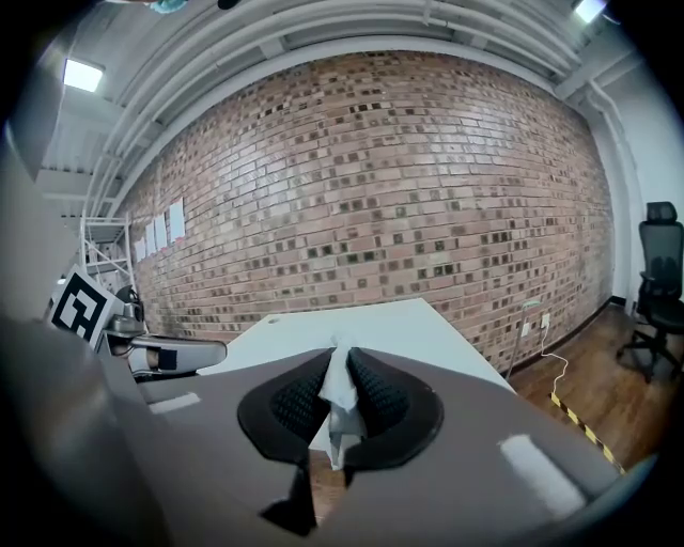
Which of point column 304, row 380 and point column 379, row 284 is at the front, depth-wise? Answer: Point column 304, row 380.
Estimate the distance between the camera and point column 468, row 290. No need to be exact. Spell it out. Answer: Sixty-eight centimetres.
For this image, determine the depth of point column 430, row 297. No need to be exact. Spell it out. Answer: Seventy-one centimetres.
Estimate how far from the lens point column 331, row 272 is. No need to be exact. Spell it out. Answer: Seventy-six centimetres.
Point column 298, row 208: more than 100 centimetres from the lens or not? Answer: No.
How far is point column 266, row 187 from me, looking through this camera? No need to be exact. Spell it out. Answer: Seventy-four centimetres.
